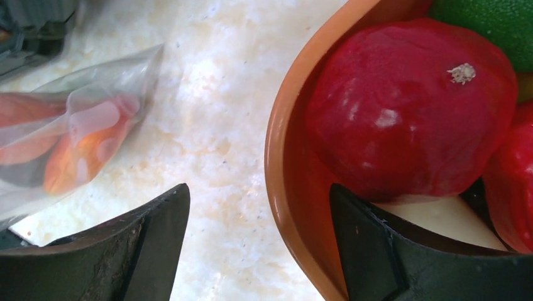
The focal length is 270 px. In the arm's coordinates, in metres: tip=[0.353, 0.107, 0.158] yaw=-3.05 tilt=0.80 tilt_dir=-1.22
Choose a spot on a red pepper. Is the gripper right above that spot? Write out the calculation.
Red pepper: pixel (410, 115)
Spot straight below the gripper: (296, 159)
Gap right in the image ≈ 0.067 m
Gap up in the image ≈ 0.039 m
Image right, in the arm's axes = (cos(yaw), sin(yaw)) = (cos(-3.05), sin(-3.05)) = (-0.996, -0.091)
Image up, in the arm's axes = (-sin(yaw), cos(yaw)) = (0.091, -0.996)
Move = gap right × image right + gap up × image up = 0.067 × (-0.996, -0.091) + 0.039 × (0.091, -0.996) = (-0.063, -0.045) m
Target = tip + move = (0.353, 0.107) + (-0.063, -0.045) = (0.290, 0.062) m
Distance to move = √((-0.063)² + (-0.045)²) = 0.077 m
Lined up (within 0.02 m)? 0.077 ≥ 0.02, so no
